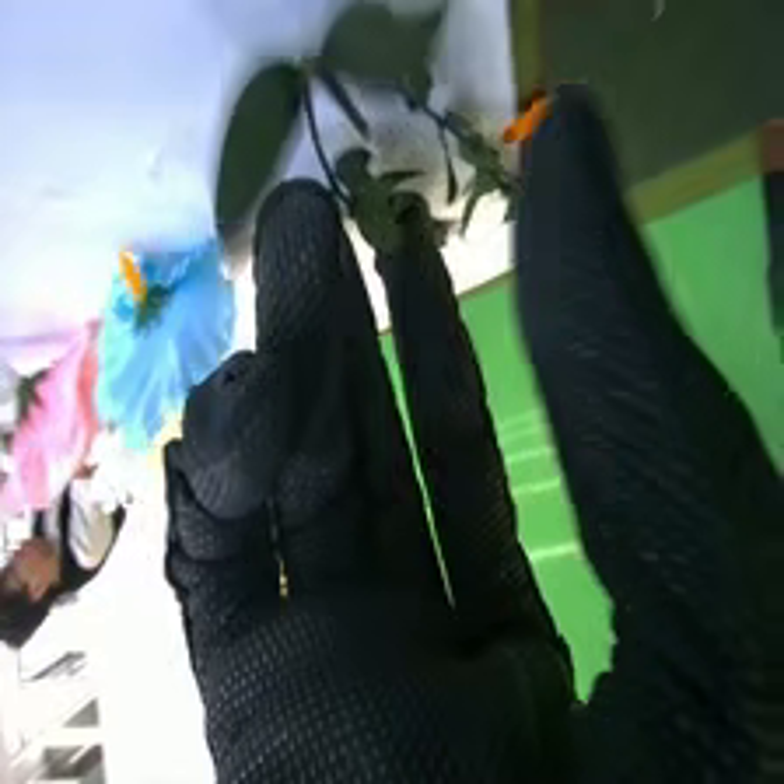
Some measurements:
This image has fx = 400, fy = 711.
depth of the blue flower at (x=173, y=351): 11 centimetres.
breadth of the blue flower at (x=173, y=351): 4 centimetres.
